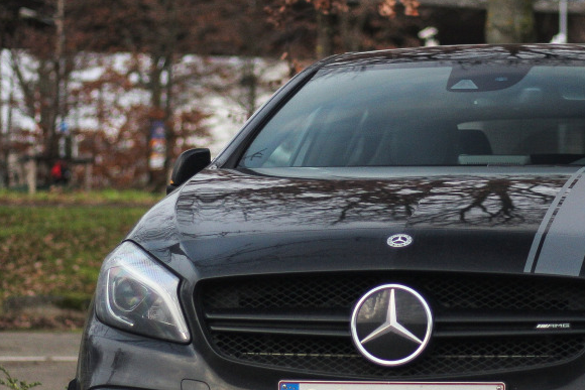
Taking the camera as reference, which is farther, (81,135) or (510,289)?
(81,135)

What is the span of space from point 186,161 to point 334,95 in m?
0.68

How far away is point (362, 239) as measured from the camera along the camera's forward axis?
13.6 feet

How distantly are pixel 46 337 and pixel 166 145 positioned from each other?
2815 centimetres

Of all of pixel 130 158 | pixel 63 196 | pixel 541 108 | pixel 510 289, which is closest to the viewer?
pixel 510 289

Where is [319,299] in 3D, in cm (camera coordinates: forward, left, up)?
(411, -7, -27)

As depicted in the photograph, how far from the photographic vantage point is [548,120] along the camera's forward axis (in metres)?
5.32

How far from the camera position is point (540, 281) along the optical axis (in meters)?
4.00

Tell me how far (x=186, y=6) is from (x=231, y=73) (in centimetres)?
259

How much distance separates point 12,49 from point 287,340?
125 feet

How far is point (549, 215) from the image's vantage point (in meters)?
4.22

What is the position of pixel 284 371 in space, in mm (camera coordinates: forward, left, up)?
(4061, 20, -454)

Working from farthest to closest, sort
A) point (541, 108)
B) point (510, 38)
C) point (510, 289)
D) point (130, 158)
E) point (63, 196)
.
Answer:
1. point (130, 158)
2. point (63, 196)
3. point (510, 38)
4. point (541, 108)
5. point (510, 289)

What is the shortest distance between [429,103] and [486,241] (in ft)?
4.98

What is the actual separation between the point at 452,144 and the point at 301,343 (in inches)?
54.3

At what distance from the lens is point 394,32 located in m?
45.3

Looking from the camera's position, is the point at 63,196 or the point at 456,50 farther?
the point at 63,196

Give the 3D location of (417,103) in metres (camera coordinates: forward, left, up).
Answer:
(5.54, -0.44, 0.32)

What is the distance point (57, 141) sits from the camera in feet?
143

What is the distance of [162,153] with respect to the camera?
42.9 meters

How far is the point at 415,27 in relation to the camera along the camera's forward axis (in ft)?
156

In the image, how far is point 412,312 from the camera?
4004 millimetres

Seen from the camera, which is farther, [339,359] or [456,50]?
[456,50]
